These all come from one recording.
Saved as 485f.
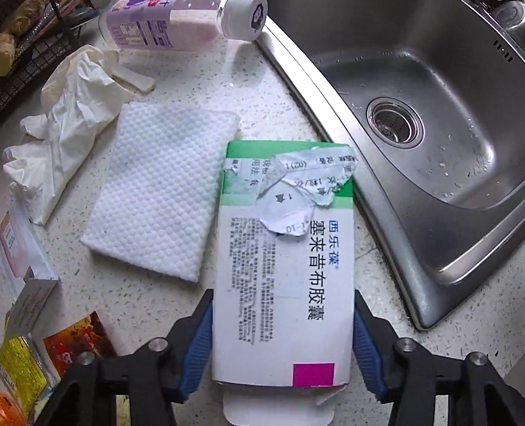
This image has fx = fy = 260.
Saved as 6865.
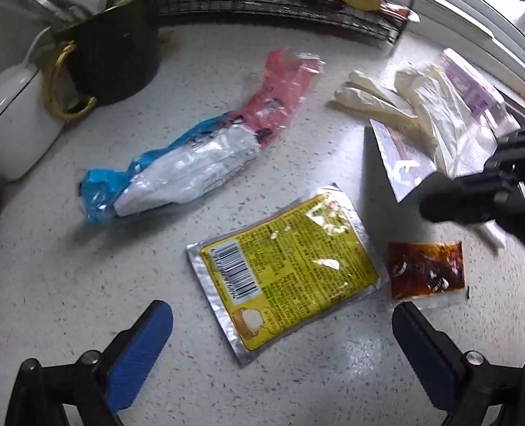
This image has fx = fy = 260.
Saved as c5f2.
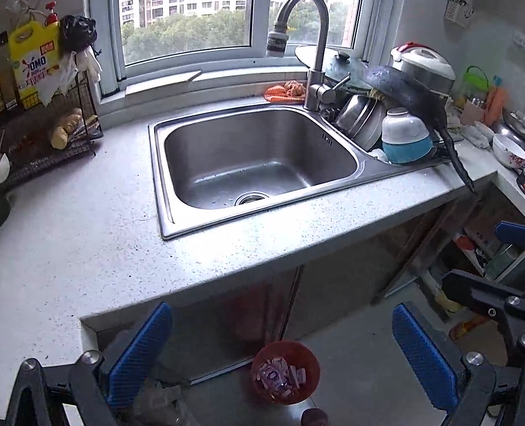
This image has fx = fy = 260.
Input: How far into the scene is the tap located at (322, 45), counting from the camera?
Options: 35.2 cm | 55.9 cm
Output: 55.9 cm
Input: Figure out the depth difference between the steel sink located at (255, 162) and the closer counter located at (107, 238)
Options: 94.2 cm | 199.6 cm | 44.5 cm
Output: 44.5 cm
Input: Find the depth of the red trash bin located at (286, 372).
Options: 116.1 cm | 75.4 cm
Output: 75.4 cm
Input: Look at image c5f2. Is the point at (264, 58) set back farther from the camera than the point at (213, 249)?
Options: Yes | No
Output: Yes
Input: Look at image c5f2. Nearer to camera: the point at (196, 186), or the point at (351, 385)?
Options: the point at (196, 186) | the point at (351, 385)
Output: the point at (196, 186)
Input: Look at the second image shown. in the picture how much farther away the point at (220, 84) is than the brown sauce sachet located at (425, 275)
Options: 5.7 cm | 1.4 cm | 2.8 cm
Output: 5.7 cm
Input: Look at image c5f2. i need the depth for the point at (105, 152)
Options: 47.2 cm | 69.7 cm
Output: 47.2 cm
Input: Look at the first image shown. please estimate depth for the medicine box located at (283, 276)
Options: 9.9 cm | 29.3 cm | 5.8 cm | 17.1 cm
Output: 9.9 cm
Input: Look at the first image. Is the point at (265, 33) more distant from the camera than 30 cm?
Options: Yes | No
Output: No
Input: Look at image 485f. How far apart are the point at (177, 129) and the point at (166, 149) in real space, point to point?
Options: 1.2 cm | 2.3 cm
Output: 1.2 cm
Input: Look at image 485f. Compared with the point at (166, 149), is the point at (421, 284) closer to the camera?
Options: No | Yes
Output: Yes
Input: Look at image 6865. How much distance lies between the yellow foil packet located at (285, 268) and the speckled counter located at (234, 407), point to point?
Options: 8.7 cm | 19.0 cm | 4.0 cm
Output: 8.7 cm
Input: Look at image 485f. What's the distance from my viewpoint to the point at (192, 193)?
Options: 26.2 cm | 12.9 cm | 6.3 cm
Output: 12.9 cm
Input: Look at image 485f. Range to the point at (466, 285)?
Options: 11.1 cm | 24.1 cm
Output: 11.1 cm
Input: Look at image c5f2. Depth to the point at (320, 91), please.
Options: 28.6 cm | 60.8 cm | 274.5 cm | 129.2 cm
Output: 60.8 cm
